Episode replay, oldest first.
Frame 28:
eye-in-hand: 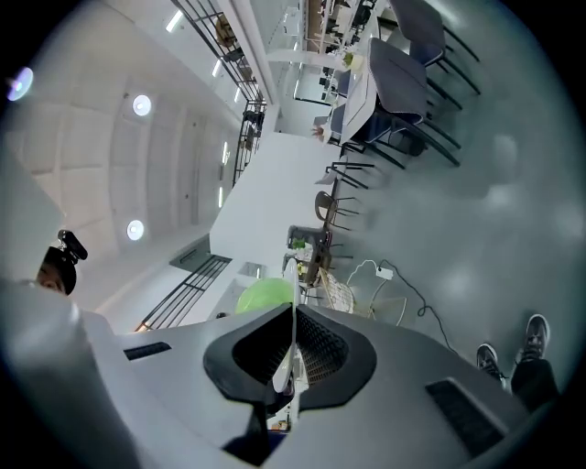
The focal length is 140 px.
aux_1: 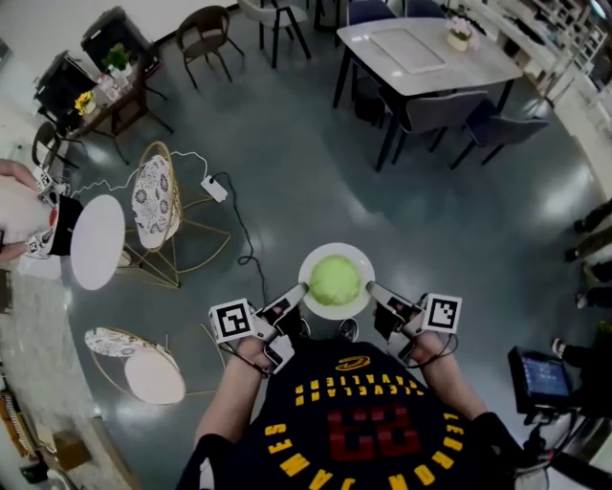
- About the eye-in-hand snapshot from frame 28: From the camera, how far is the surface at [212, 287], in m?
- About 3.09m.
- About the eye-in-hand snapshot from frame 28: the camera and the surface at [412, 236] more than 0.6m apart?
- Yes.
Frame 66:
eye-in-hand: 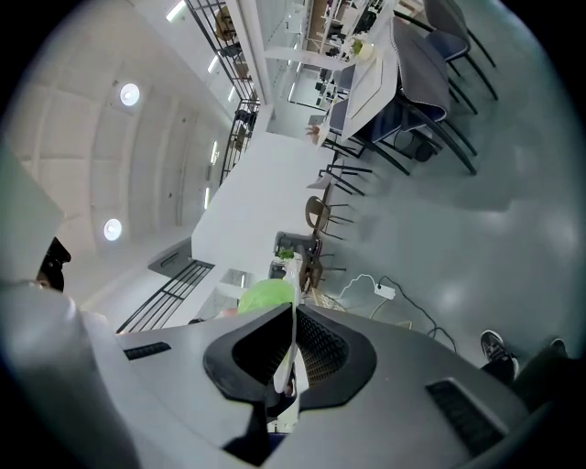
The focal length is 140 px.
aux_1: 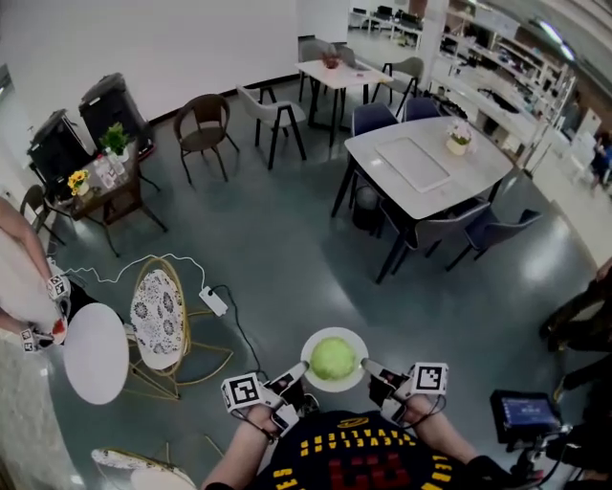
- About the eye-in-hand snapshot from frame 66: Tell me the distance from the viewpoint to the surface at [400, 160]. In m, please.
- About 1.12m.
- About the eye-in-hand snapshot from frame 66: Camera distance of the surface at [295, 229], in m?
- About 3.39m.
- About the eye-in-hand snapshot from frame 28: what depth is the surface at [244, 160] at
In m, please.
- About 4.65m.
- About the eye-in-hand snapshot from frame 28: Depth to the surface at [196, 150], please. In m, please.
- About 4.25m.
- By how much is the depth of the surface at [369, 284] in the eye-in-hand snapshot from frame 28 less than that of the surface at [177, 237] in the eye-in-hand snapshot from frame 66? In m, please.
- 2.59m.
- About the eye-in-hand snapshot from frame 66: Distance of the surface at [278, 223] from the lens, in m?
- About 3.39m.
